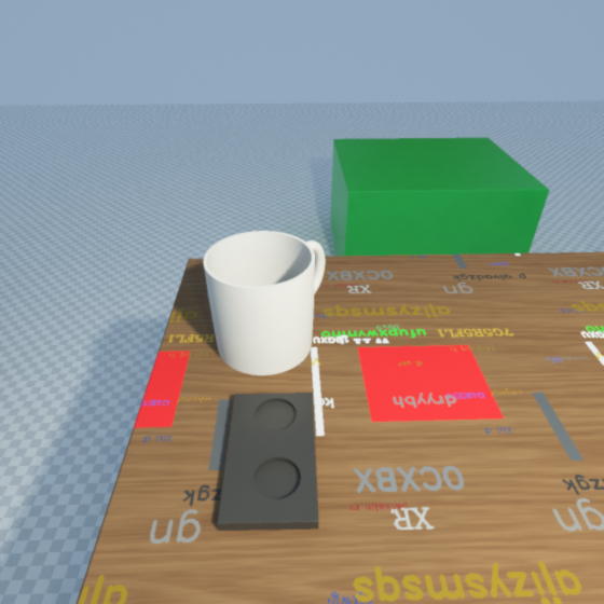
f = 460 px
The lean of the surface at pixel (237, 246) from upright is 0°.
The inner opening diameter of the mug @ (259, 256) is 8.5 centimeters.
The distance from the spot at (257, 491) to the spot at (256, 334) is 11.7 centimeters.
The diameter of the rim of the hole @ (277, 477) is 3.1 centimeters.
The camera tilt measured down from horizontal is 36°.
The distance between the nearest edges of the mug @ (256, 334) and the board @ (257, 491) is 2.8 centimeters.
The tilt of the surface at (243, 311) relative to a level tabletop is 90°.
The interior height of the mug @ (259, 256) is 8.5 centimeters.
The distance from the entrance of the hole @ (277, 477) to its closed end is 0.5 centimeters.
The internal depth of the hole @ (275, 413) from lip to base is 0.4 centimeters.
